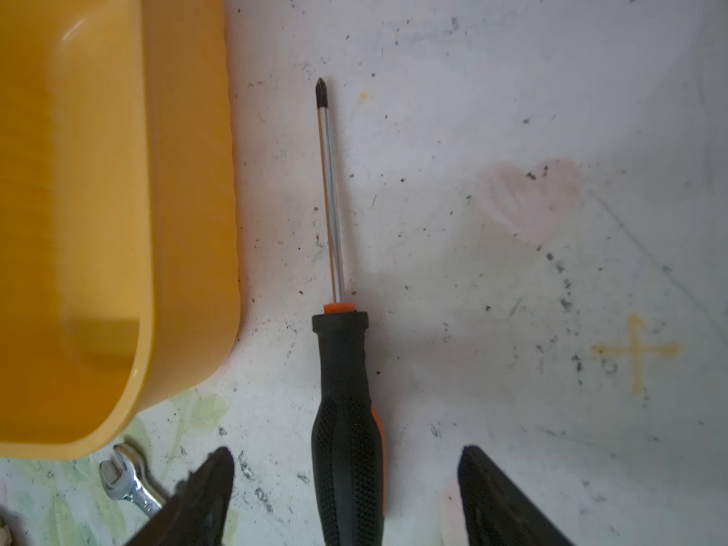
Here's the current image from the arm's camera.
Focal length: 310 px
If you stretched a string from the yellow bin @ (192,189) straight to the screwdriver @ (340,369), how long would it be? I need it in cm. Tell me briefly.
I'd say 8.9 centimetres.

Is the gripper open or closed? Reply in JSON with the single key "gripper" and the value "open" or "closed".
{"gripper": "open"}

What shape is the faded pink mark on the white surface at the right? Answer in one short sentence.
The faded pink mark is shaped like a heart.

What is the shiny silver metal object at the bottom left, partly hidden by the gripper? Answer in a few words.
A metal wrench

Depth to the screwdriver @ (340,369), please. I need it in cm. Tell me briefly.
It's 12.2 centimetres away.

